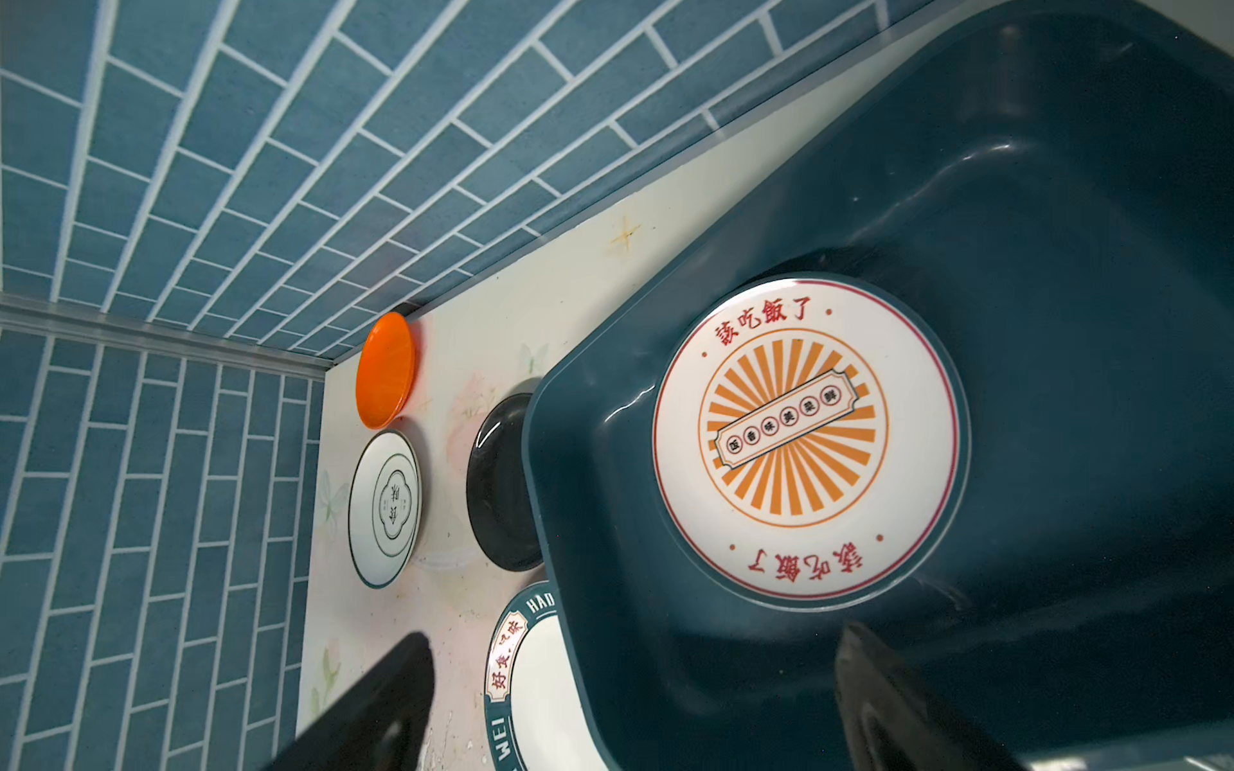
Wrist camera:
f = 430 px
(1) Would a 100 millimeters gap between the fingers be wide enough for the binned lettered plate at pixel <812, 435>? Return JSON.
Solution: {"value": false}
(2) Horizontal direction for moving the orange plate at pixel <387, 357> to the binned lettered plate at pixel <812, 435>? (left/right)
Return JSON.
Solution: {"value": "right"}
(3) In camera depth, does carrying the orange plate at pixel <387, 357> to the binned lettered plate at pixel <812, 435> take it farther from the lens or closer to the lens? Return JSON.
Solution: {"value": "closer"}
